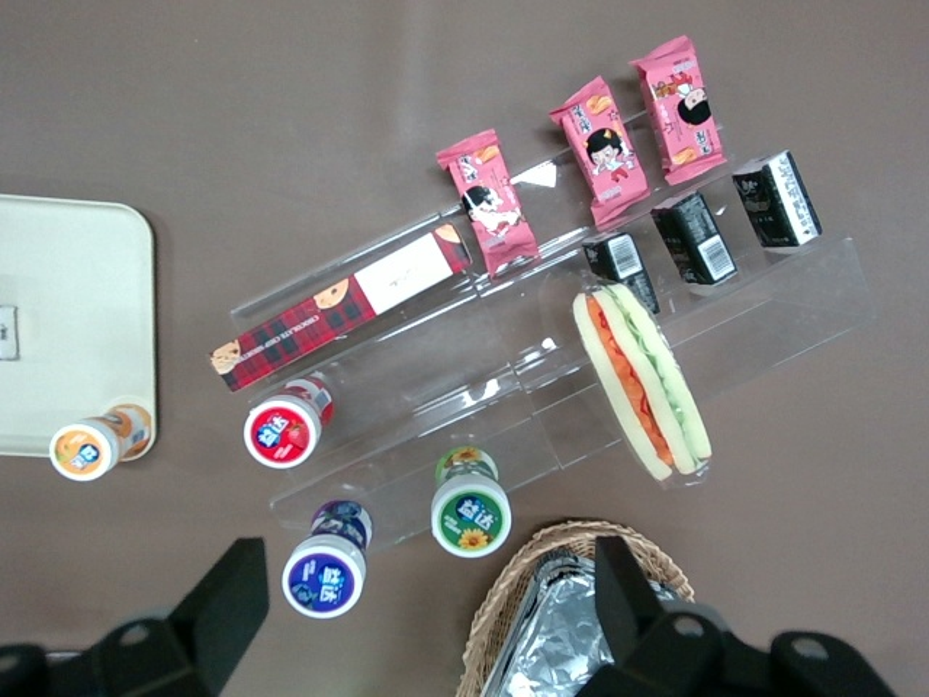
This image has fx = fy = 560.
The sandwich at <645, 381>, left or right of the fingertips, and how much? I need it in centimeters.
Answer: right: 12.8 centimeters
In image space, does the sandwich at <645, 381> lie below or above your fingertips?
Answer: above
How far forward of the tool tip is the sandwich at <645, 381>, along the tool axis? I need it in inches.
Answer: 9.0 inches
